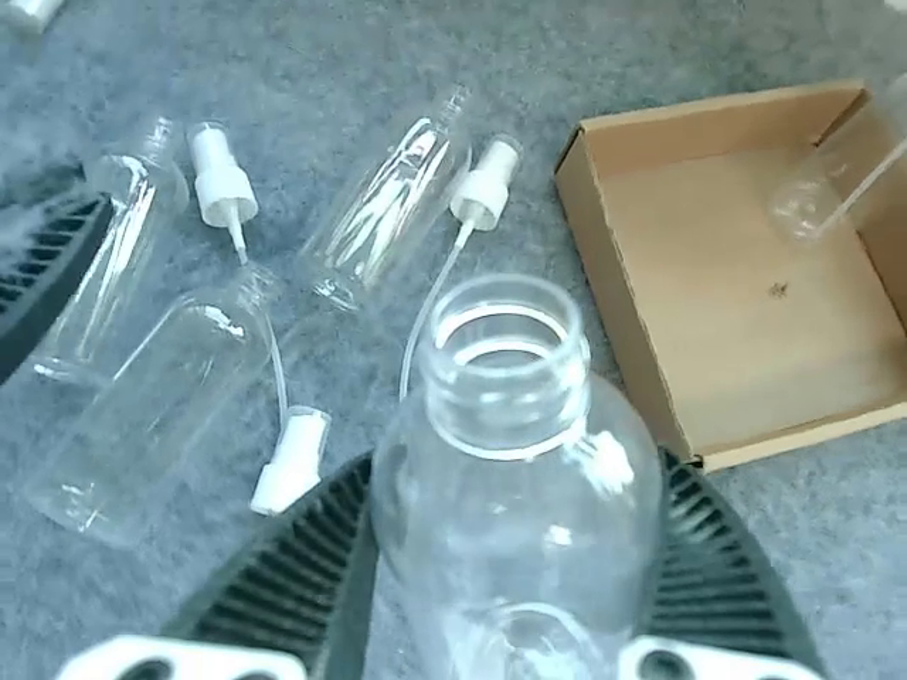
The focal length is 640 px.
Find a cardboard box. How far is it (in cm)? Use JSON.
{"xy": [707, 296], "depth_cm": 30.1}
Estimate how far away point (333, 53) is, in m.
0.32
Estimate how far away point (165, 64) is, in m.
0.30
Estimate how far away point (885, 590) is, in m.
0.27
